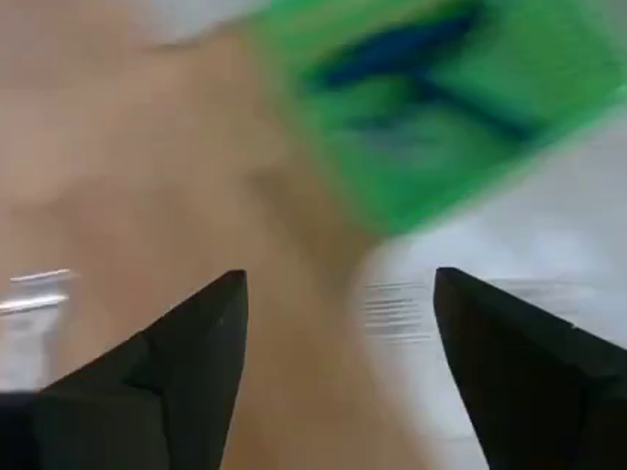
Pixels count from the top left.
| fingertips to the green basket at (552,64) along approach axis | 6.9 inches |
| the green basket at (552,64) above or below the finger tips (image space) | above |
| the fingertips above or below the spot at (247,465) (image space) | above |
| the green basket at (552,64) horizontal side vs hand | right |
